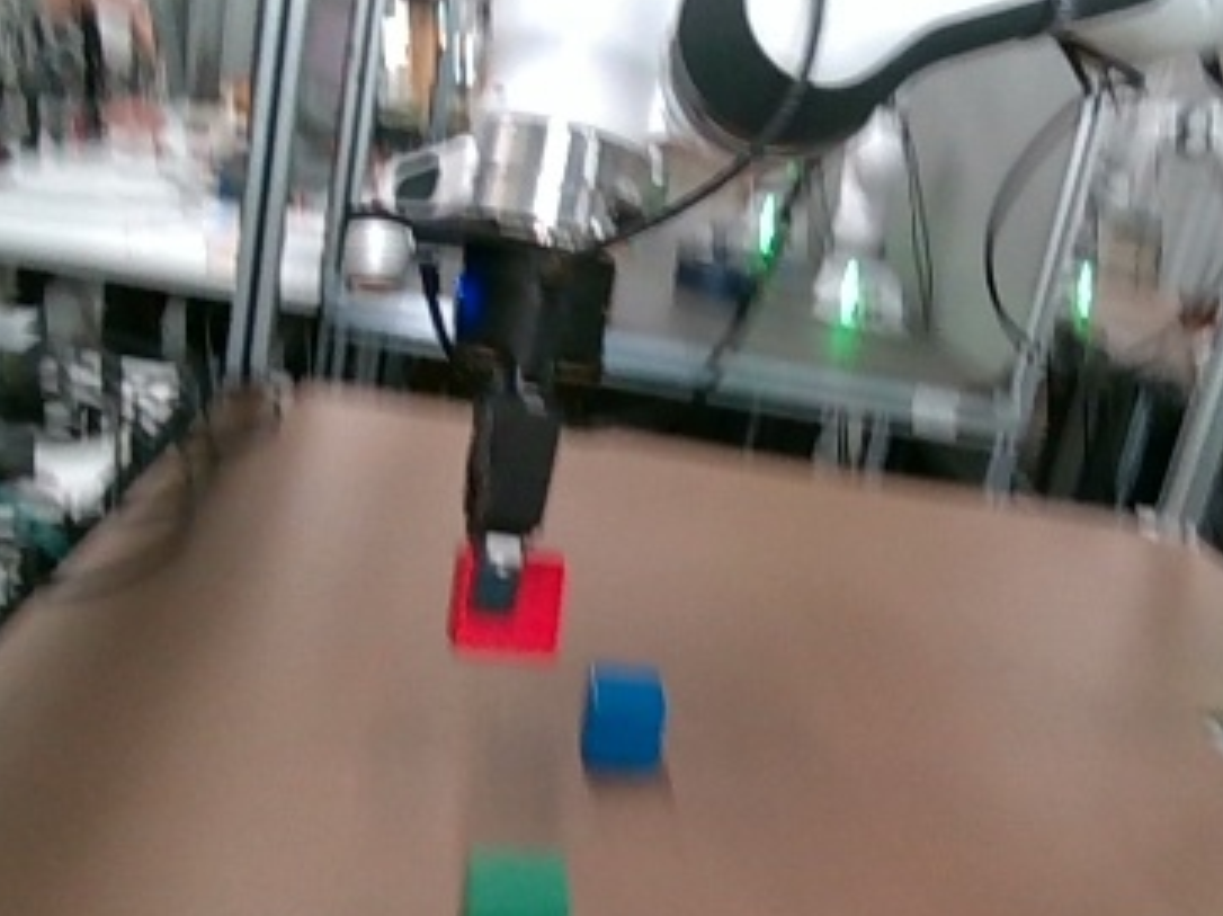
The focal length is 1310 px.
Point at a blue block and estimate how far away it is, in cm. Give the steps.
Position in the image: (623, 731)
Endpoints: (618, 772), (631, 668)
Size in pixels = sqrt((631 - 618)^2 + (772 - 668)^2) = 105 px
True size ≈ 6.9 cm
Distance = focal length * true size / size in pixels = 1310 * 6.9 / 105 = 86.1 cm
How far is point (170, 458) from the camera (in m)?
1.211
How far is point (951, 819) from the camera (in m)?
0.891
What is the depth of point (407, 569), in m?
1.092
